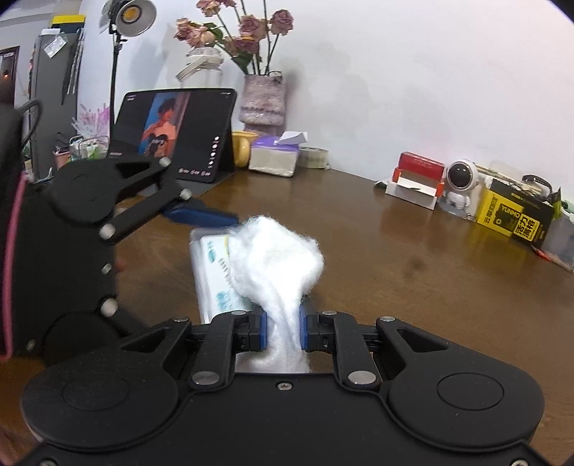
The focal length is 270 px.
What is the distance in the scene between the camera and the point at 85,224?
0.108 m

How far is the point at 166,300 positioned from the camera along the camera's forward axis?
0.678 feet

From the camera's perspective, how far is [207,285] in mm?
168

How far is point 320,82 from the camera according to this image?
677 mm

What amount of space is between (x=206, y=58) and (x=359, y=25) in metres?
0.427

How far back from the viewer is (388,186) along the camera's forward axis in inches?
22.40

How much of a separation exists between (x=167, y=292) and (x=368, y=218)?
1.069 feet

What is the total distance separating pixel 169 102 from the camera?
0.474 meters

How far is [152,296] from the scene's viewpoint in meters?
0.207

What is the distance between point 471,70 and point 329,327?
2.318 feet

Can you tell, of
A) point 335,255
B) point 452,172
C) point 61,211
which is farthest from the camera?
point 452,172

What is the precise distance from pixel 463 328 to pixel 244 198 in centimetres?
36.2

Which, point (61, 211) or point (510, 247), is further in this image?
point (510, 247)

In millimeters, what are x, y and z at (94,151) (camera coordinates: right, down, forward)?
(-1284, -576, 1398)

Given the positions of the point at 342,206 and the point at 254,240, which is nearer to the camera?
the point at 254,240

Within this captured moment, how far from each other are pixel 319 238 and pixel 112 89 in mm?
1243

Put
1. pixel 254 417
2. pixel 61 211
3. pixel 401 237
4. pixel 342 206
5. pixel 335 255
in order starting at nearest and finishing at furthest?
pixel 254 417
pixel 61 211
pixel 335 255
pixel 401 237
pixel 342 206

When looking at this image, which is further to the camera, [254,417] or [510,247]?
[510,247]

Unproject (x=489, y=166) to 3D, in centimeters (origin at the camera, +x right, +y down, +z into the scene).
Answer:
(50.8, -17.4, 50.2)

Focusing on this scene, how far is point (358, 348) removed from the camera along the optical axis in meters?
0.073

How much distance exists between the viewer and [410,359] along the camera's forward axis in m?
0.060

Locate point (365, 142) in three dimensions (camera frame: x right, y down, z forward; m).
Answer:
(0.220, -0.257, 0.674)

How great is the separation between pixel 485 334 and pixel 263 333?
239 mm
